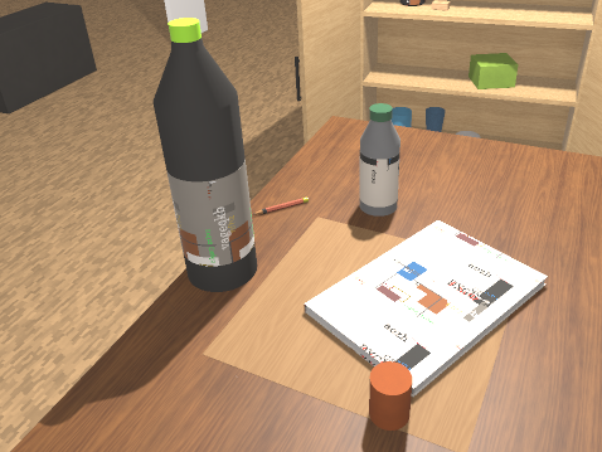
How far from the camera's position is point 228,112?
0.597 m

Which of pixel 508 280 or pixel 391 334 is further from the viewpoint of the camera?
pixel 508 280

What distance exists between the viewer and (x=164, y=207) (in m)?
2.177

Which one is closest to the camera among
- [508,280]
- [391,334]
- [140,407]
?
[140,407]

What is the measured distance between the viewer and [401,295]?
67.1cm

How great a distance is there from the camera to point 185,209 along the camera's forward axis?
0.650 meters

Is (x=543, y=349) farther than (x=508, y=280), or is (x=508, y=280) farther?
(x=508, y=280)

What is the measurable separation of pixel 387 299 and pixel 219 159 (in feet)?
0.801

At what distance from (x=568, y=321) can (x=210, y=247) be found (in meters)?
0.405

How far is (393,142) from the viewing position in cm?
76.6

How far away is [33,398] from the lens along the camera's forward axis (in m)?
1.492

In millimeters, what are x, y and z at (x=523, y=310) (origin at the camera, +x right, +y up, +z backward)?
(250, -95, -660)

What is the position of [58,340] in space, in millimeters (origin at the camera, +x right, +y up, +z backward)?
(-668, -315, -1649)

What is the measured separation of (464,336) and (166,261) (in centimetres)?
143.1

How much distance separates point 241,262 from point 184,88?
223mm

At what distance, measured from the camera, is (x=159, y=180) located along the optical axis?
2.337 m

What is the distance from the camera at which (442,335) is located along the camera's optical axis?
61.8 centimetres

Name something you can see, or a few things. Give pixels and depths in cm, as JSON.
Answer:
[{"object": "book", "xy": [425, 301], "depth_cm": 66.1}, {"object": "cylinder", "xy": [389, 395], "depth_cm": 51.7}, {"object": "bottle", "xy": [379, 163], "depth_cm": 77.5}]
